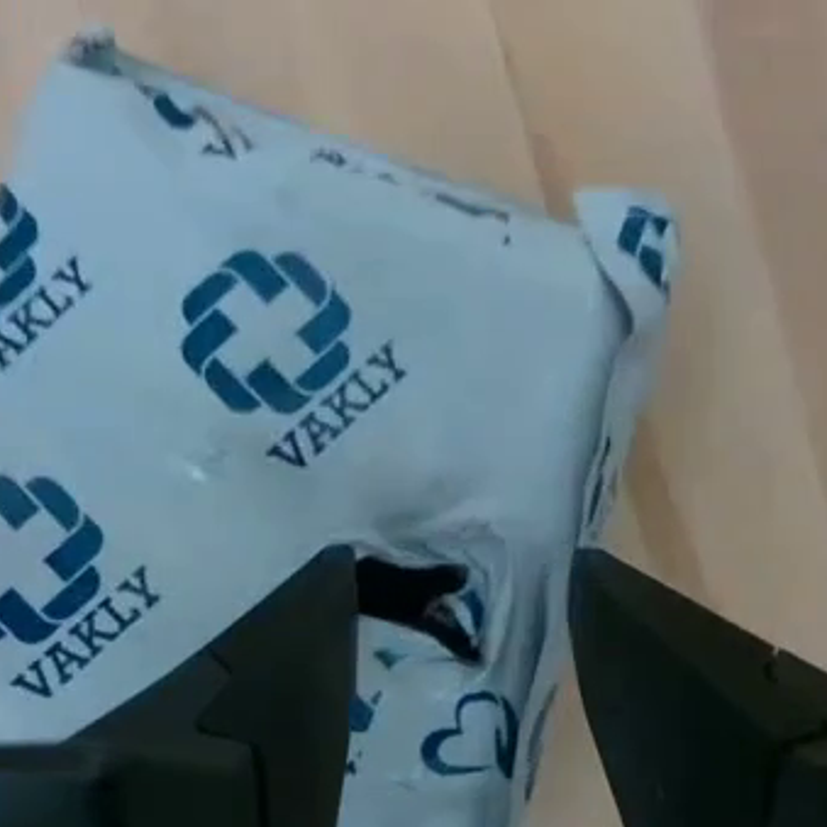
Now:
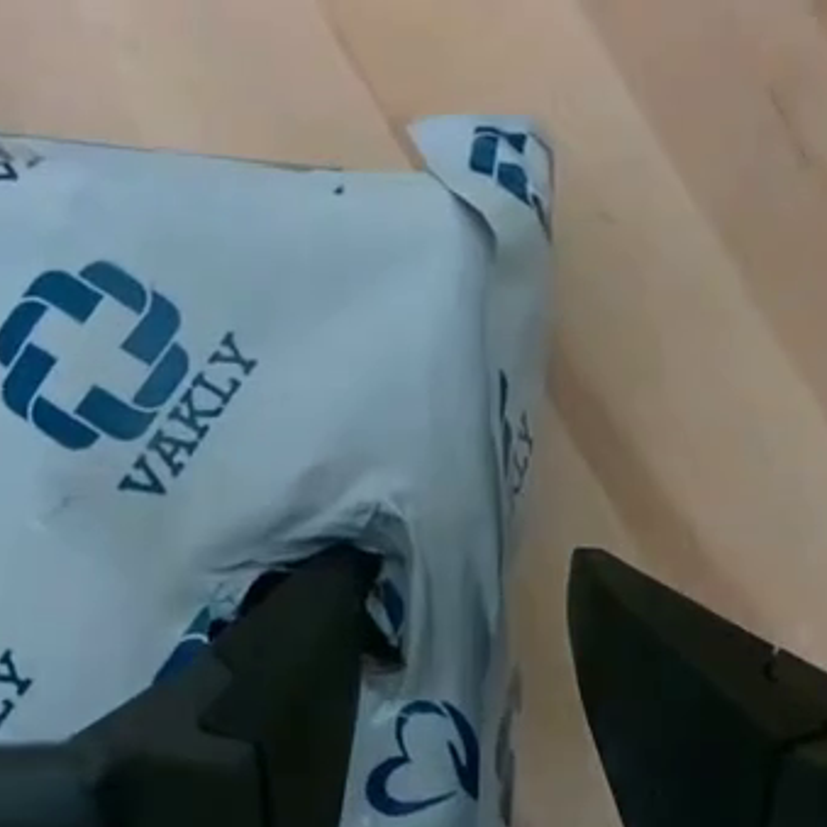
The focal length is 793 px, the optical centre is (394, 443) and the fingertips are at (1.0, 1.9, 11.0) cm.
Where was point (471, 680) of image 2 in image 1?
[525, 676]
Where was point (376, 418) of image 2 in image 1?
[496, 449]
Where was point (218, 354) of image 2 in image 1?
[375, 358]
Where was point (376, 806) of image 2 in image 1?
[428, 763]
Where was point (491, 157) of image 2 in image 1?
[637, 238]
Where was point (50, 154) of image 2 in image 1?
[259, 141]
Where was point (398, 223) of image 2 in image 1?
[552, 284]
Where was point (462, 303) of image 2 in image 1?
[589, 368]
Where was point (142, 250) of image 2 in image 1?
[332, 252]
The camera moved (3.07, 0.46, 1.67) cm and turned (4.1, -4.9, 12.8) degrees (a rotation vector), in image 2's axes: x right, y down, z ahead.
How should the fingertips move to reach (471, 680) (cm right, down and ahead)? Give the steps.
In image 1: (525, 676)
Lens distortion: small
With the camera's turn undone = (525, 676) rotated by (-4.1, 4.9, -12.8) degrees = (657, 700)
Parallax in x = 657 - 471 = 186 px
Pixels from centre = 657 - 394 = 263 px
Depth = (focal length * move right - pixels from centre * move ahead) / parallax = (793 * 3.07 - 263 * 1.67) / 186 = (2434.51 - 439.21) / 186 = 1995.3 / 186 = 10.7 cm
Right of the camera = (x - centre x) * depth / focal length = (471 - 394) * 10.7 / 793 = 1.0 cm
Down from the camera = (y - centre y) * depth / focal length = (680 - 443) * 10.7 / 793 = 3.2 cm
Offset = (right, down, depth) - fingertips = (1.0, 3.2, 10.7) - (1.0, 1.9, 11.0) = (0.0, 1.3, -0.3) cm
Between the fingers? maybe
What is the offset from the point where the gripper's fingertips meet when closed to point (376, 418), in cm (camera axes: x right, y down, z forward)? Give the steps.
In image 1: (496, 449)
Lens distortion: small
With the camera's turn undone = (496, 449) rotated by (-4.1, 4.9, -12.8) degrees = (571, 475)
Parallax in x = 571 - 376 = 195 px
Pixels from centre = 571 - 394 = 177 px
Depth = (focal length * move right - pixels from centre * move ahead) / parallax = (793 * 3.07 - 177 * 1.67) / 195 = (2434.51 - 295.59) / 195 = 2138.92 / 195 = 11.0 cm
Right of the camera = (x - centre x) * depth / focal length = (376 - 394) * 11.0 / 793 = -0.2 cm
Down from the camera = (y - centre y) * depth / focal length = (418 - 443) * 11.0 / 793 = -0.3 cm
Offset = (right, down, depth) - fingertips = (-0.2, -0.3, 11.0) - (1.0, 1.9, 11.0) = (-1.2, -2.2, 0.0) cm
Between the fingers? no
